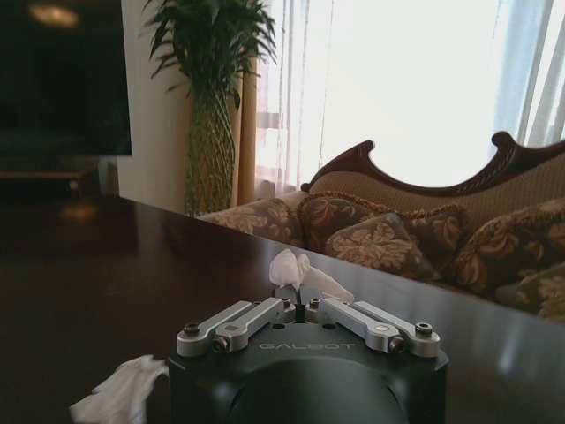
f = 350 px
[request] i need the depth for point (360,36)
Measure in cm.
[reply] 211 cm, roughly.
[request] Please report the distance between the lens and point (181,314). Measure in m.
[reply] It's about 0.35 m away.
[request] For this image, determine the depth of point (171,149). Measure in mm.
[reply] Estimated at 2780 mm.
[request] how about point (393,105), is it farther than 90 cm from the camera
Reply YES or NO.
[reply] YES
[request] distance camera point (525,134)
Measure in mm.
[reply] About 1759 mm from the camera.
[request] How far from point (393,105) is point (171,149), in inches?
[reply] About 67 in apart.
